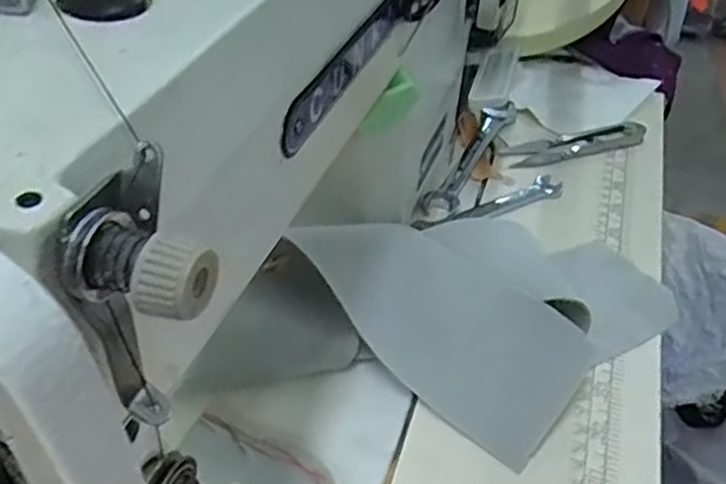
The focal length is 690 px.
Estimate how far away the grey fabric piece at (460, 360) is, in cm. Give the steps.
Opposite edges: (288, 228), (525, 467)
Actual span parallel to the image plane ≈ 18.5 cm
Span in the image = √((525 - 288)² + (467 - 228)²) = 337 px
Depth = focal length · actual span / span in the image = 690 · 18.5 / 337 = 37.9 cm
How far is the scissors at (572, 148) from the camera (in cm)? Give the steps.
Opposite edges: (502, 156), (645, 127)
Actual span parallel to the image plane ≈ 10.8 cm
Span in the image = √((645 - 502)² + (156 - 127)²) = 146 px
Depth = focal length · actual span / span in the image = 690 · 10.8 / 146 = 51.0 cm
